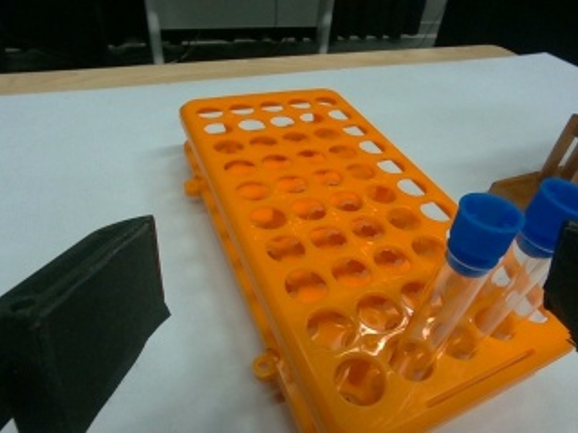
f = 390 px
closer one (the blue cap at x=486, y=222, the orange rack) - The blue cap
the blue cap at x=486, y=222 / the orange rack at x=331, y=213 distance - 4.3 in
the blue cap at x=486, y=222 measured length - 0.9 in
